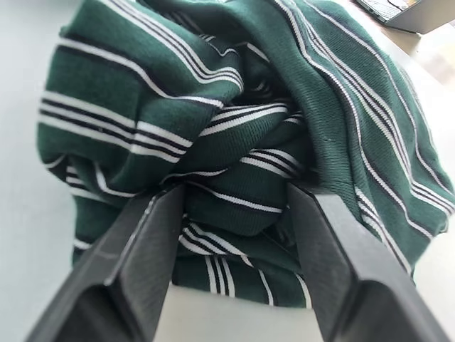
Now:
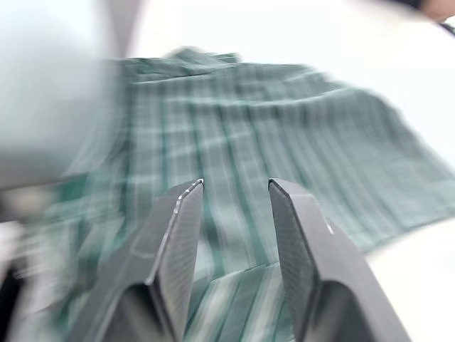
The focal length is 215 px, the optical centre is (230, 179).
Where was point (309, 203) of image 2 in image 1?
on the gripper
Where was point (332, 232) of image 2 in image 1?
on the gripper
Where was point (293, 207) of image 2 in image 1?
on the gripper
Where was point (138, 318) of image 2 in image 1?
on the gripper
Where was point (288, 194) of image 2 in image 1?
on the gripper
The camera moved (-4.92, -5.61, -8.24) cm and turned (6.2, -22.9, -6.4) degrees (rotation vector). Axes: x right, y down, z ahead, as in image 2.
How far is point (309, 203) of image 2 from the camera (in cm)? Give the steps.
Same point in image 1: it moves with the camera, so can't triangulate
Estimated depth ≈ 7.0 cm
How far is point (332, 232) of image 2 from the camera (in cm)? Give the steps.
Same point in image 1: it moves with the camera, so can't triangulate
Estimated depth ≈ 6.1 cm
